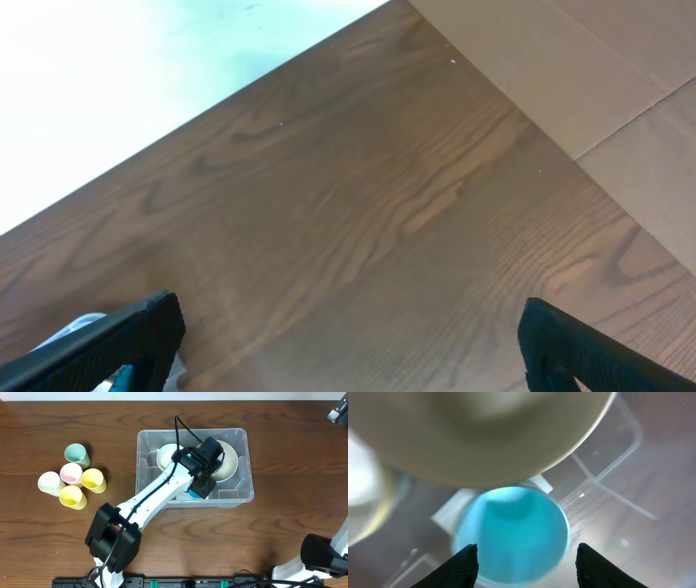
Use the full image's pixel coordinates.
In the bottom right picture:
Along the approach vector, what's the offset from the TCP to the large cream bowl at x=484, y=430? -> around 9.8 cm
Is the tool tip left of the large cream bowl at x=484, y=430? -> no
